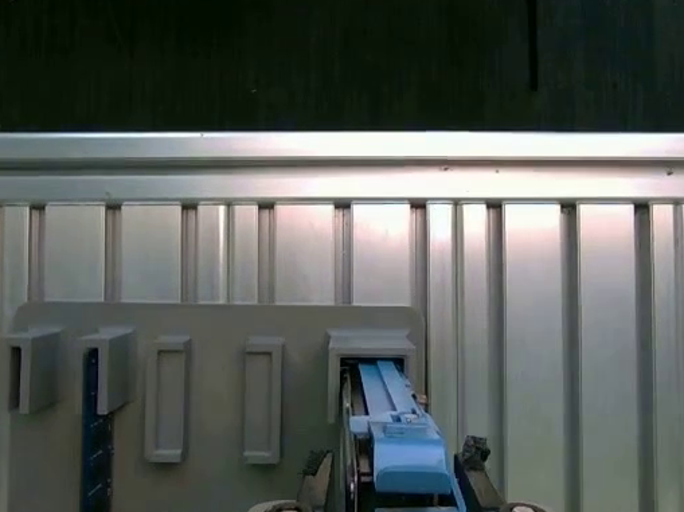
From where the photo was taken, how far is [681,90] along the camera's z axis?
1.096 m

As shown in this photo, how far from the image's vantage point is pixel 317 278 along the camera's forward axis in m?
0.276

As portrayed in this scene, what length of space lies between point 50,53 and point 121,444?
3.599 ft

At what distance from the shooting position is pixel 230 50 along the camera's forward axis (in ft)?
3.586

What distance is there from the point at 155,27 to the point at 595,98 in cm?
93.3

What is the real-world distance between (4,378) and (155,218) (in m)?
0.100

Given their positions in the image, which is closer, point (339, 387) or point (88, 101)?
point (339, 387)

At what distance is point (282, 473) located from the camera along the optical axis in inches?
10.37

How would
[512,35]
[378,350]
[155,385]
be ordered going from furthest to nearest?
[512,35] → [155,385] → [378,350]

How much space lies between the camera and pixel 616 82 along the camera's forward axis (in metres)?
1.096

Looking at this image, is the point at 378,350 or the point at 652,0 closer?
the point at 378,350

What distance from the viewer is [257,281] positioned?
276 mm

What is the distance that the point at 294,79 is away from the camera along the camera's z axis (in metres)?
1.090

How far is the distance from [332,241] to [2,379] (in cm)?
16.7

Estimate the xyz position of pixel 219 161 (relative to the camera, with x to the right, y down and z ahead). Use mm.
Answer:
(-63, -49, 277)

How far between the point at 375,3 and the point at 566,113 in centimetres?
46.2

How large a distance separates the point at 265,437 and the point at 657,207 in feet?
0.769

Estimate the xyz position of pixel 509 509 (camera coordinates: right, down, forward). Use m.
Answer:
(0.034, 0.052, 0.107)

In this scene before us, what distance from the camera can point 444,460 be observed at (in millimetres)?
118

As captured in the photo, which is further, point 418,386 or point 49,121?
point 49,121

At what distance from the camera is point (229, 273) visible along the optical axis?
276 millimetres

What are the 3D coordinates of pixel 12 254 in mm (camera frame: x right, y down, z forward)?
(-169, -1, 278)

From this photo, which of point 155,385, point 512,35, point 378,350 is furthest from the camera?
point 512,35
